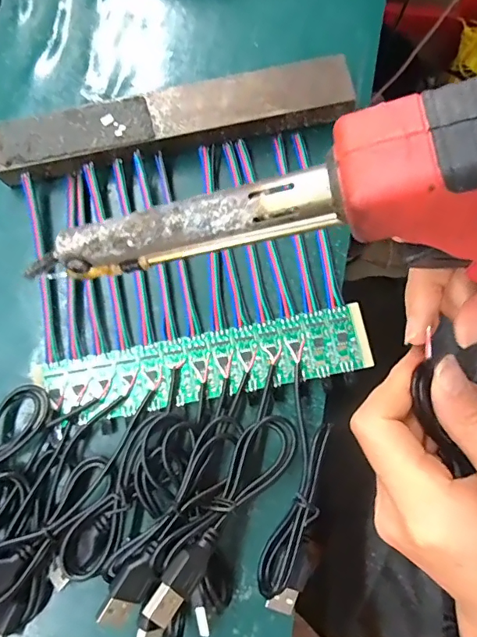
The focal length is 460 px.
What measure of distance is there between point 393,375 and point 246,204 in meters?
0.098

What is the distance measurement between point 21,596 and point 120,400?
94 mm

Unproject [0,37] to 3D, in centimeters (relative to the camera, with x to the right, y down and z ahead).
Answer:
(-13.8, -16.3, 26.9)

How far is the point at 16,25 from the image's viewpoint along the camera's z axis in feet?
0.887

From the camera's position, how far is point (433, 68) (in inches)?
36.01

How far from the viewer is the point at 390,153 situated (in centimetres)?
10.6

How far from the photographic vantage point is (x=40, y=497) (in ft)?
0.716

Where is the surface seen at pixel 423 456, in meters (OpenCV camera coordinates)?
(0.068, 0.050, 0.168)

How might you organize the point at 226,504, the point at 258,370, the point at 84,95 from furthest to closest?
1. the point at 84,95
2. the point at 258,370
3. the point at 226,504

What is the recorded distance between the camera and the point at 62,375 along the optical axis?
0.233m

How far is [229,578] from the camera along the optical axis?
217mm

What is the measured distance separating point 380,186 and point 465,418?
0.110 metres

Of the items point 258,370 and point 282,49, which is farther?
point 282,49

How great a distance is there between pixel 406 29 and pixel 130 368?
1090 mm

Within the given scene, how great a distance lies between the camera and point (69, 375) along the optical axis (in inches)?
9.16

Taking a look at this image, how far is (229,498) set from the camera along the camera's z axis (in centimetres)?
20.2

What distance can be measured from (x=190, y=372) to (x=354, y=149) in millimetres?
147

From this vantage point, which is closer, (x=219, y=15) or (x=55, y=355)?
(x=55, y=355)

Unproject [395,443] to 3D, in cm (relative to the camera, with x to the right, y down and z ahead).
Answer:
(5.7, 4.6, 16.8)

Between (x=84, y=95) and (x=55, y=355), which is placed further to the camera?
(x=84, y=95)

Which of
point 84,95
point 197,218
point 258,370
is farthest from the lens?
point 84,95

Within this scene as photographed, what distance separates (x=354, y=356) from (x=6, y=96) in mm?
238

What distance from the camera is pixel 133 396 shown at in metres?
0.228
